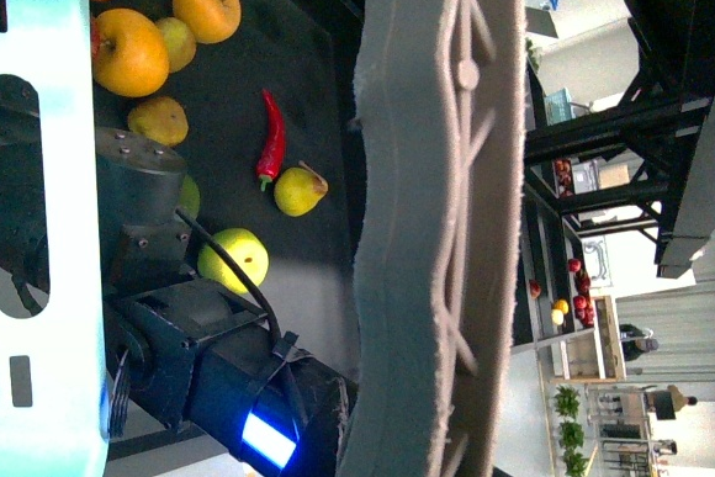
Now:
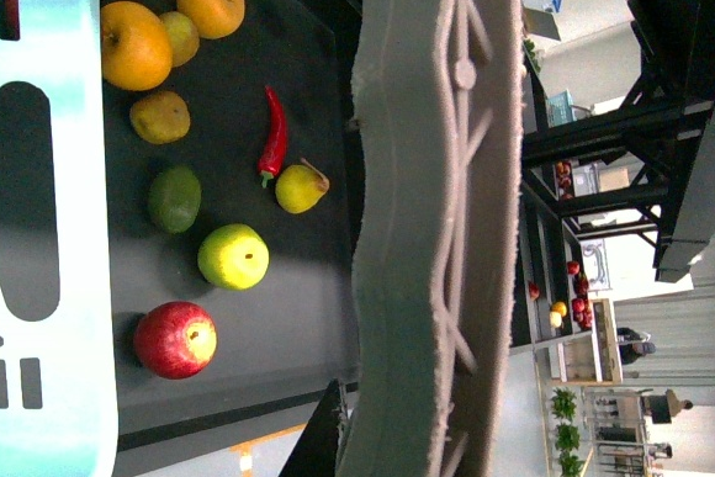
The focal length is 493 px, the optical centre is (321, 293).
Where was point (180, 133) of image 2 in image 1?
[178, 138]
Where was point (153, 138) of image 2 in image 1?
[151, 144]
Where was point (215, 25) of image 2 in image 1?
[211, 30]
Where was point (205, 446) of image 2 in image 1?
[207, 450]
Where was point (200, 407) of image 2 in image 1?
hidden
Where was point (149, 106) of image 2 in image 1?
[147, 112]
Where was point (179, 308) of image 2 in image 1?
hidden
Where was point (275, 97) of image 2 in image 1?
[272, 101]
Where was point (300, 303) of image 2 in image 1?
[300, 306]
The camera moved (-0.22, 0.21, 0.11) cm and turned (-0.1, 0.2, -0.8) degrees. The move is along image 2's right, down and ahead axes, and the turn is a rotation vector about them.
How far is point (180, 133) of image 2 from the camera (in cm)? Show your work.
Same point in image 1: (178, 138)
Lens distortion: small
Corrected for the turn = (178, 138) rotated by (0.1, -0.2, 0.8) degrees = (178, 135)
Parallax in x = 178 - 180 = -2 px, too small to triangulate
Depth by eye ≈ 54.7 cm
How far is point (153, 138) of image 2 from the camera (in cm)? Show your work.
Same point in image 1: (151, 144)
Lens distortion: small
Corrected for the turn = (151, 144) rotated by (0.1, -0.2, 0.8) degrees = (151, 141)
Parallax in y = 141 - 138 = 3 px, too small to triangulate
Depth by eye ≈ 53.5 cm
